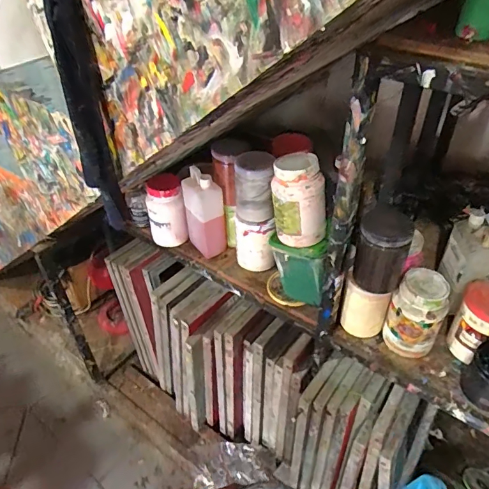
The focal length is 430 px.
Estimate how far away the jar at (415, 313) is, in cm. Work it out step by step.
Opposite edges: (435, 270), (398, 354)
Real span ≈ 17.7 cm
Span in the image = √((435 − 398)² + (354 − 270)²) = 92 px
Distance = focal length × real span ÷ span in the image = 430 × 17.7 ÷ 92 = 82.7 cm
